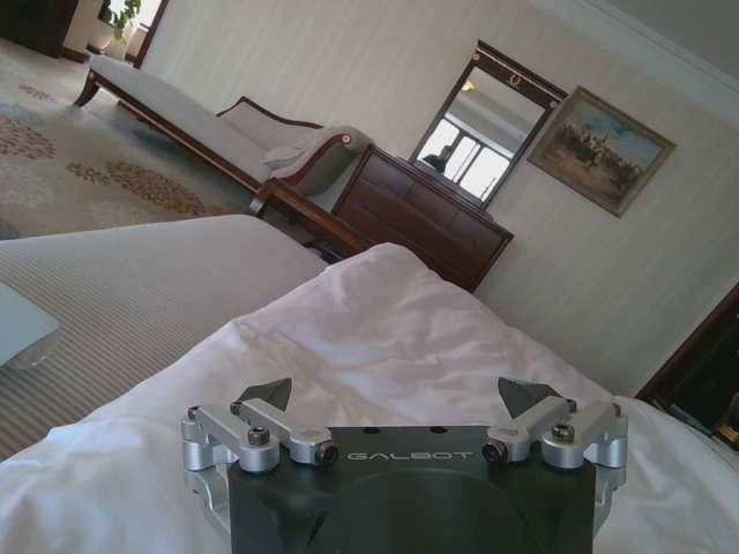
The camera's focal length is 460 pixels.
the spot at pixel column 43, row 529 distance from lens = 0.8 ft
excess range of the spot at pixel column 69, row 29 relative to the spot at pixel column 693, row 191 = 2.5 ft
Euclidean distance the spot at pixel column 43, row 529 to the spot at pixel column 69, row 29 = 16.6 ft
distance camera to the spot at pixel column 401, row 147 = 11.6 ft
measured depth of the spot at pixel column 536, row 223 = 11.4 ft
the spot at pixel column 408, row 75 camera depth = 11.2 ft
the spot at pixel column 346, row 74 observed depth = 11.5 ft
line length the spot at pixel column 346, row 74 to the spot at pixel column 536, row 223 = 6.1 ft
